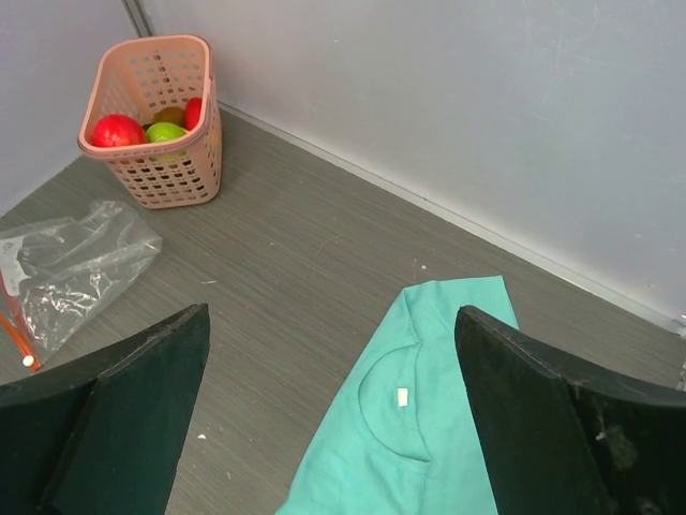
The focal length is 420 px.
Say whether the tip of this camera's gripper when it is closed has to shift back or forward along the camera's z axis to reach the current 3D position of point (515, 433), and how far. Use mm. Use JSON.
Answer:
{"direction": "back", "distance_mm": 49}

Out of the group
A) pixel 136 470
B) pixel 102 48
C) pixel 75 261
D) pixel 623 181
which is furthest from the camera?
pixel 102 48

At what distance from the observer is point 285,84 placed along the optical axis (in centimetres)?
78.2

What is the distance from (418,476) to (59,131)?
0.909m

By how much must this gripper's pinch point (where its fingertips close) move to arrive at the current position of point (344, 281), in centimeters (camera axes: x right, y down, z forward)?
(1.4, 1.4, 54.6)

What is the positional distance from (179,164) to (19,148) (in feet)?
1.249

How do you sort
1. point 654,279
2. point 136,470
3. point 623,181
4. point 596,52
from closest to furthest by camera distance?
point 136,470 → point 596,52 → point 623,181 → point 654,279

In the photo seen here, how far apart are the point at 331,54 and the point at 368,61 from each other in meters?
0.069

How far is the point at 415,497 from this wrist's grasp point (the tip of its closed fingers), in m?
0.476

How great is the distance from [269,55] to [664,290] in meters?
0.750

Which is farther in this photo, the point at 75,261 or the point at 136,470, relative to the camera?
the point at 75,261

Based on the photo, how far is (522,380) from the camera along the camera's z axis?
9.5 centimetres

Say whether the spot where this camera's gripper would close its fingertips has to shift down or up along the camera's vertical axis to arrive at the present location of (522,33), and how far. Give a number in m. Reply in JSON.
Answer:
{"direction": "up", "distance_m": 0.281}

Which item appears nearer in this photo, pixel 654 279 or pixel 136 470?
pixel 136 470

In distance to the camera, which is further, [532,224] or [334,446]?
[532,224]

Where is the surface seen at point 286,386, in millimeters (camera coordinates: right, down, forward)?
(-73, 180, 611)

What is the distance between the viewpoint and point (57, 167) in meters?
0.844

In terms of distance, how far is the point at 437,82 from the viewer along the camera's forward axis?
0.592m

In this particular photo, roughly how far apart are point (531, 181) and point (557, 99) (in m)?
0.140

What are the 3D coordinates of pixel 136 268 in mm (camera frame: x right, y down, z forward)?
(-343, 11, 716)

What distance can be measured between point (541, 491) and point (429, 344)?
55.5 cm

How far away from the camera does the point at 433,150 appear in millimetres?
692

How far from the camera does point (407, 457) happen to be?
0.550 metres

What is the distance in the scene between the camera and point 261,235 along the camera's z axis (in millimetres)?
748

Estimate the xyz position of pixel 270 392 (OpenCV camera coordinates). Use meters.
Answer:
(-0.096, 0.187, 0.607)

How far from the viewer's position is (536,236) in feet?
2.284

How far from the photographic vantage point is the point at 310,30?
0.655 m
